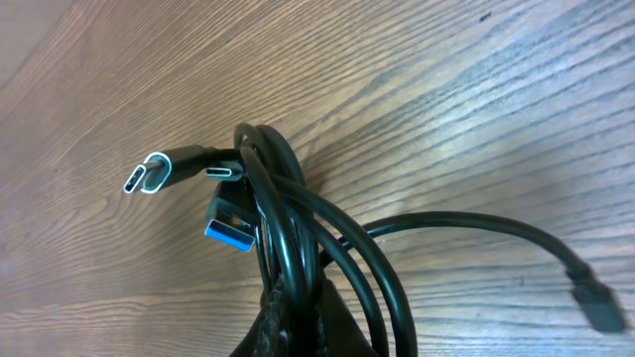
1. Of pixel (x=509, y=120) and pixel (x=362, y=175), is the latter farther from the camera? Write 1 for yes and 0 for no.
1
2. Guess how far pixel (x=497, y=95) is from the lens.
17.7 cm
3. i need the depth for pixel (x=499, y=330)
18.2 cm
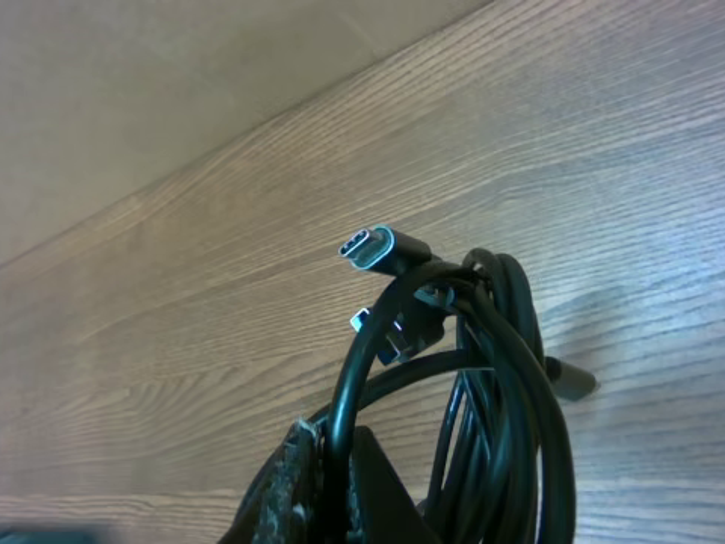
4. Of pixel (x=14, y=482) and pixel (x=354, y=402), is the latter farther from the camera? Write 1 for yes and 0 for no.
0
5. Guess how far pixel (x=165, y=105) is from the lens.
48.2 cm
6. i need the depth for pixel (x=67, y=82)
43.3 cm
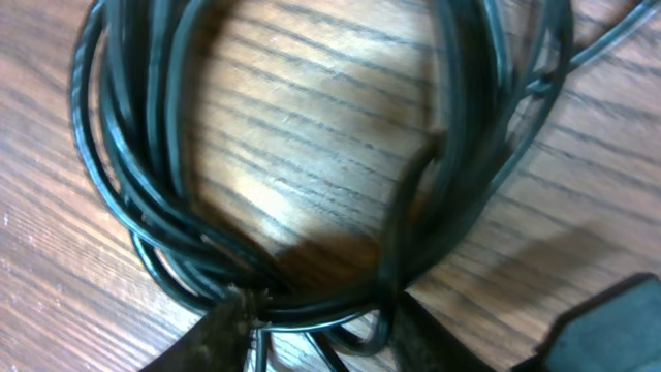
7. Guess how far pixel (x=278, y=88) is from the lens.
11.0 cm
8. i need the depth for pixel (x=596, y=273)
10.1 cm
